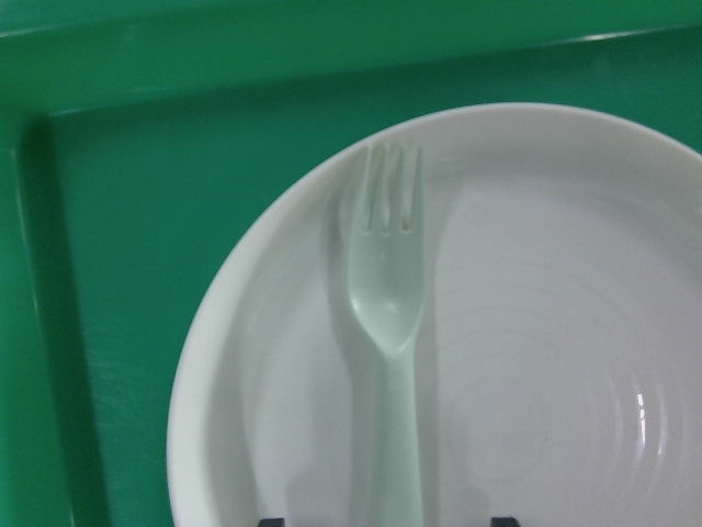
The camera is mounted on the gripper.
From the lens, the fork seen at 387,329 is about 15 centimetres away.
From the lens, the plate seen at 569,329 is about 15 centimetres away.
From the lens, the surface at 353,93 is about 15 centimetres away.
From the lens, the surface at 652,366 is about 15 centimetres away.
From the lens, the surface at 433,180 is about 15 centimetres away.
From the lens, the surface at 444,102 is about 15 centimetres away.
